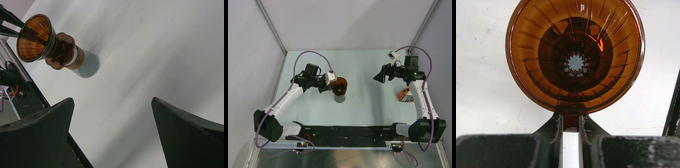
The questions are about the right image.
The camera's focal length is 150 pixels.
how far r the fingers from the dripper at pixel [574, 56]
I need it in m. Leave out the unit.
0.071
